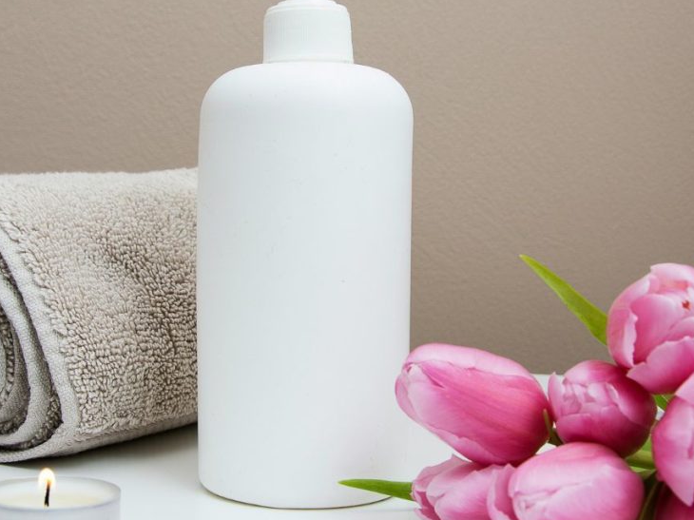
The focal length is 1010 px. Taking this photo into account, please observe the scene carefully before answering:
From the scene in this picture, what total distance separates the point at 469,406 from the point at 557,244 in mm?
488

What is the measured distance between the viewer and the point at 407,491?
1.35ft

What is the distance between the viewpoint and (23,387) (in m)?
0.50

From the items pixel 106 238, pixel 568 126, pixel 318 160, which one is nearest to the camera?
pixel 318 160

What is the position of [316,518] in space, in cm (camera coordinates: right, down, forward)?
(-1, 11, 44)

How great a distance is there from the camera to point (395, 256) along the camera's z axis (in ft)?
1.53

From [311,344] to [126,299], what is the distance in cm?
13

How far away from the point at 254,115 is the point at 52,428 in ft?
0.63

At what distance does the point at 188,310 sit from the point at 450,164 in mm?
353

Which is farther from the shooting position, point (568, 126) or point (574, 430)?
point (568, 126)

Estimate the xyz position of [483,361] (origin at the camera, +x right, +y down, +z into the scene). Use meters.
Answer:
(0.05, 0.04, 0.39)

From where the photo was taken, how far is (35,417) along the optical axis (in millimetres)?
491

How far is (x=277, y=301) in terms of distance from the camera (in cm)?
44

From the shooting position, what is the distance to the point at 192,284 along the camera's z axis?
57 centimetres

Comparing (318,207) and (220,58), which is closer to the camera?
(318,207)

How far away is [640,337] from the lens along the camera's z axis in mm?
360

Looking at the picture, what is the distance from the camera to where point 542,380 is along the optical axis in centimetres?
75

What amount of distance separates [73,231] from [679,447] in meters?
0.32

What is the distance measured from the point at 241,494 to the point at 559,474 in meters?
0.16

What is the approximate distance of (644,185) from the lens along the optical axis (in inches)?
33.0

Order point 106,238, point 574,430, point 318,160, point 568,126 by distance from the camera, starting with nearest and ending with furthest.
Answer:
point 574,430
point 318,160
point 106,238
point 568,126

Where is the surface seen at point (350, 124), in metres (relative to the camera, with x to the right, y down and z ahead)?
(0.00, -0.06, 0.44)

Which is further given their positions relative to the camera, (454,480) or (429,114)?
(429,114)
